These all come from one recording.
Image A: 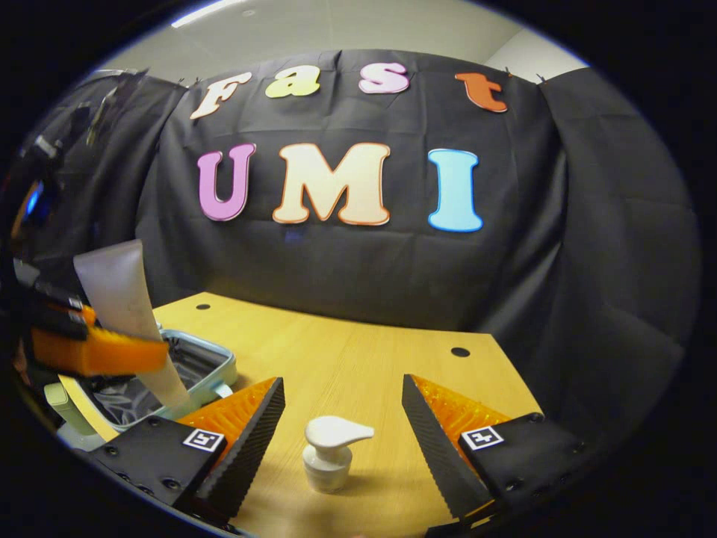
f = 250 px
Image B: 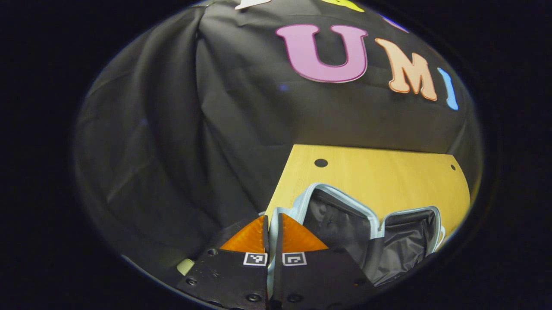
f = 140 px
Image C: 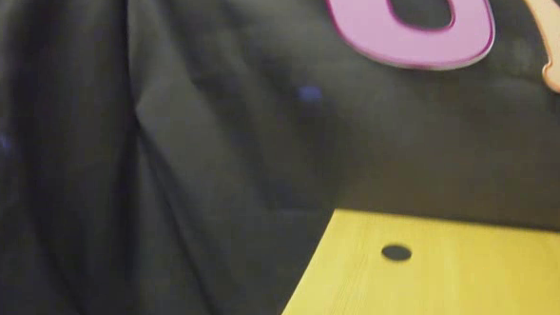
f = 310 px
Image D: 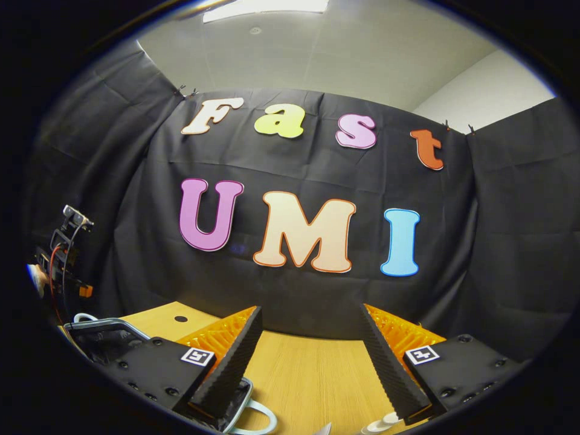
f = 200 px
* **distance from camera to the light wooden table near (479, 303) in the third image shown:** 0.338 m.
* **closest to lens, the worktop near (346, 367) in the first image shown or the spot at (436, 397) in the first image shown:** The spot at (436, 397) in the first image shown.
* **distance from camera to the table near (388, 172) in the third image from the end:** 0.409 m.
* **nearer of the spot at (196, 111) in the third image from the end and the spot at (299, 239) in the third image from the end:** The spot at (299, 239) in the third image from the end.
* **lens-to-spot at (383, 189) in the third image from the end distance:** 0.357 m.
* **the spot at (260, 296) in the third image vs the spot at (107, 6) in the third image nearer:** The spot at (107, 6) in the third image.
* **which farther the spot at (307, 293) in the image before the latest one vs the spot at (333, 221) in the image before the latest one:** The spot at (333, 221) in the image before the latest one.
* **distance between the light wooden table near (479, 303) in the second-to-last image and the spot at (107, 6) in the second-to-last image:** 0.947 m.
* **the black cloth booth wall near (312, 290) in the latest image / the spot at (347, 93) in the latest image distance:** 2.873 m.
